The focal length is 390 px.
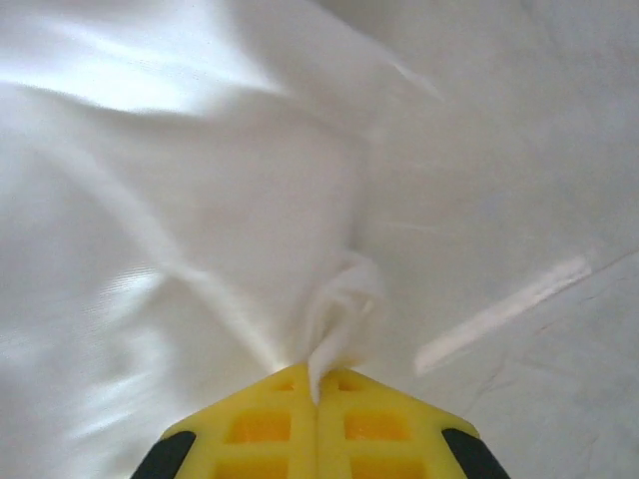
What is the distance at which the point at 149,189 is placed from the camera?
116 millimetres

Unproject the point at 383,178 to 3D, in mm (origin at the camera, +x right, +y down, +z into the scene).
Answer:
(21, -18, 115)

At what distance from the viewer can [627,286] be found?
0.114 m

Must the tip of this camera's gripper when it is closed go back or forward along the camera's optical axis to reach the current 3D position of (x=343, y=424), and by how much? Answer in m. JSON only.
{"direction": "back", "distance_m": 0.027}

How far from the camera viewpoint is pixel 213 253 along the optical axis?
0.382 feet

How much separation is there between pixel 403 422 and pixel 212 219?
76mm

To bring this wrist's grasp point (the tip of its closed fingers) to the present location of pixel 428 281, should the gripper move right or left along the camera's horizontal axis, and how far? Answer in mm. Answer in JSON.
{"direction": "right", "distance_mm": 33}

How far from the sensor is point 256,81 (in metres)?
0.113

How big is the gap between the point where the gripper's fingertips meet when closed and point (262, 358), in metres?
0.029

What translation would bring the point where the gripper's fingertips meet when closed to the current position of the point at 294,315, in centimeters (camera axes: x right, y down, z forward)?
(-0.7, -1.3, 2.2)

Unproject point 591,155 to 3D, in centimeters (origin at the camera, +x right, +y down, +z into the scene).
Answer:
(8.1, -2.5, 11.3)

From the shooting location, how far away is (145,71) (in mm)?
113

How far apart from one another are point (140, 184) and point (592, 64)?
13.6cm

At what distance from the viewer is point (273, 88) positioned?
0.372ft

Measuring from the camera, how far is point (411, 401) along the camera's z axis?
7.2cm

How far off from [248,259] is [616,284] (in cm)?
10.9

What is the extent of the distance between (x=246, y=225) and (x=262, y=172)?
0.016 meters

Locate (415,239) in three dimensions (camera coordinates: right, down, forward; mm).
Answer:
(30, 0, 116)

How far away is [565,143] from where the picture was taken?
11.3 centimetres

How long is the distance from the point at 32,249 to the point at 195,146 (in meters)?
0.060

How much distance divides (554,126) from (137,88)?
122 mm

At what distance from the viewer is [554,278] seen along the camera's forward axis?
0.377 ft
